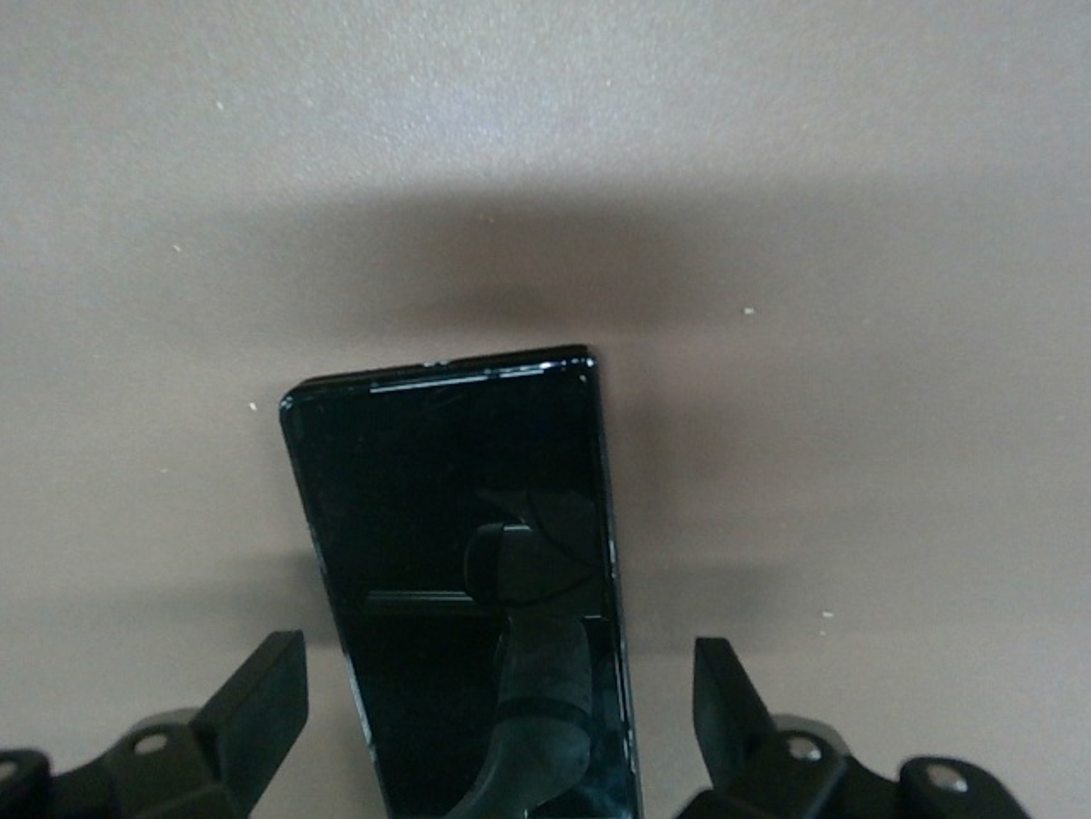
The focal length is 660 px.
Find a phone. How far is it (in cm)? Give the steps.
Position in the image: (452, 478)
Edges: (332, 609), (617, 580)
Span in pixels = √((617 - 332)² + (609 - 580)²) = 286 px
Real span ≈ 7.1 cm
Depth = focal length × real span / span in pixels = 660 × 7.1 / 286 = 16.4 cm
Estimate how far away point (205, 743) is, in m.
0.113
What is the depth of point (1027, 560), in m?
0.170
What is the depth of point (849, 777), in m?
0.101
